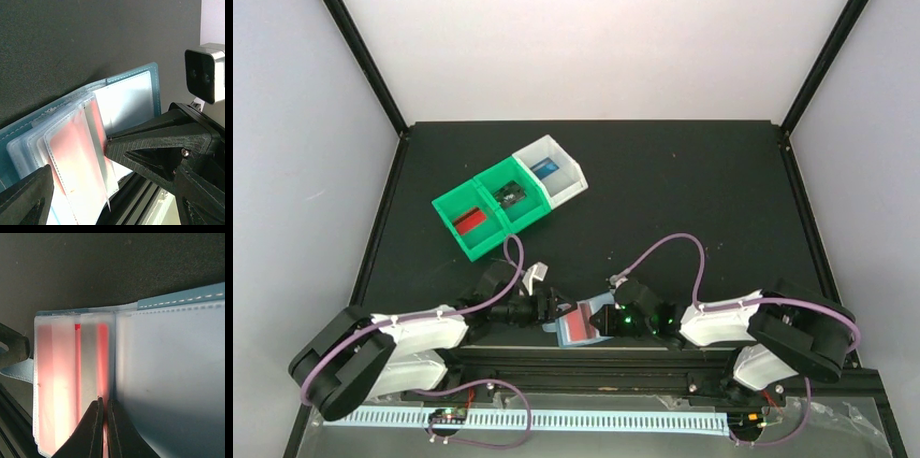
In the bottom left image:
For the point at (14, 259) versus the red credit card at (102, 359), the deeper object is the point at (14, 259).
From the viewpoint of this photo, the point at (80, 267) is 117 mm away.
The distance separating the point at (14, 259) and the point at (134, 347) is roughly 165 mm.
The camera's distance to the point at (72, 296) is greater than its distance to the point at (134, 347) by 35 mm.
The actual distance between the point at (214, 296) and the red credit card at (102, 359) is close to 55 mm.
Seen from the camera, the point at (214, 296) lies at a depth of 68 mm.
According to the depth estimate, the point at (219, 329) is 67 mm from the camera.
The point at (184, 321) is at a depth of 73 mm.
